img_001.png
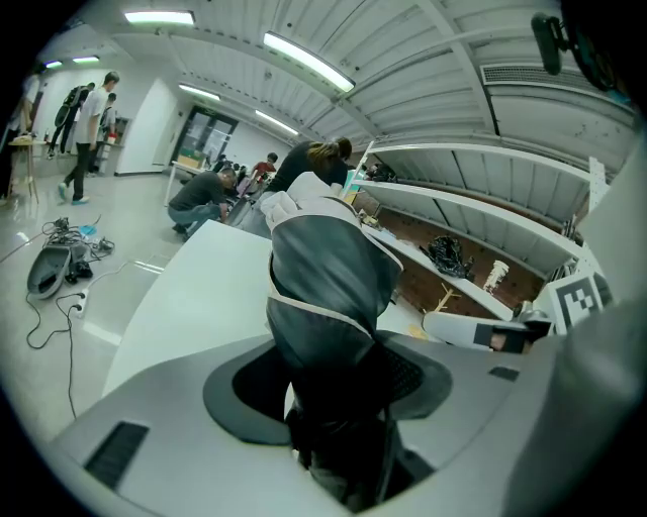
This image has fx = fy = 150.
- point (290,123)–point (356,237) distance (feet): 15.8
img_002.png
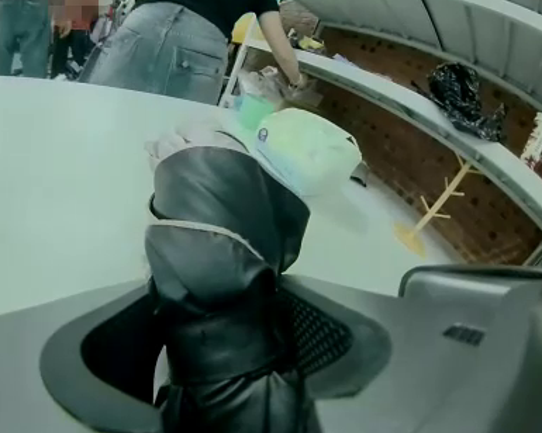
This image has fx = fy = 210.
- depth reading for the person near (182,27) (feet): 1.2
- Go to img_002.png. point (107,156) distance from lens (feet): 0.5
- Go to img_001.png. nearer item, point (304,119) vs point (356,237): point (356,237)
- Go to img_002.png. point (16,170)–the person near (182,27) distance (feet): 1.7
